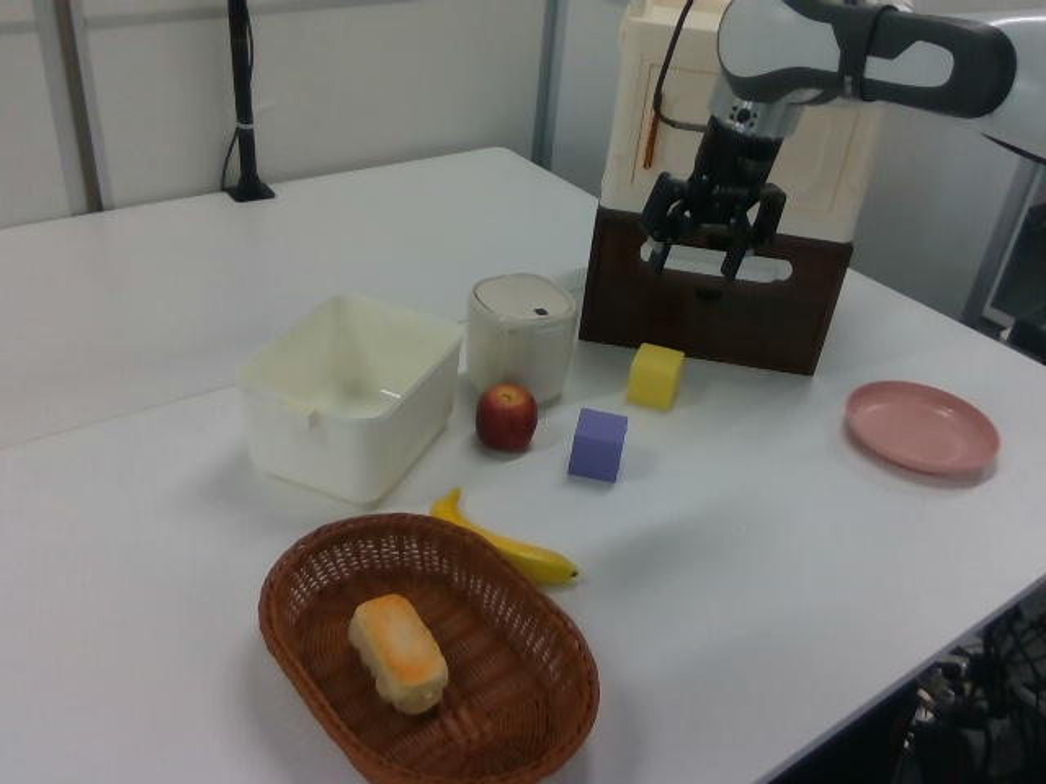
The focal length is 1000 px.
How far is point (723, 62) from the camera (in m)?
0.807
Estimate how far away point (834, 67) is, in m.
0.730
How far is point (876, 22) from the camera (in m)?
0.701
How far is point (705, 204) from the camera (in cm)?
99.0
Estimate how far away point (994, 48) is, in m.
0.644
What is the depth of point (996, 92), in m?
0.651
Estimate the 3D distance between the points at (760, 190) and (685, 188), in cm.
9.0
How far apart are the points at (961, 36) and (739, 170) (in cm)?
30.8
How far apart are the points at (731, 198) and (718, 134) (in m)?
0.075
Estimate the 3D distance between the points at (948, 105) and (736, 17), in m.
0.192
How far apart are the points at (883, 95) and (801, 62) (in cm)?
7.4
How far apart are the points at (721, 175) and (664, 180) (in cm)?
5.6
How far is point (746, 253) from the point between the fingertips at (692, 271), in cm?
5.9
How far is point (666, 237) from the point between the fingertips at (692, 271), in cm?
7.0
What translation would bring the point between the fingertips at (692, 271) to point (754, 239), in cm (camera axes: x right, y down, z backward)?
6.2, -3.2, 1.7
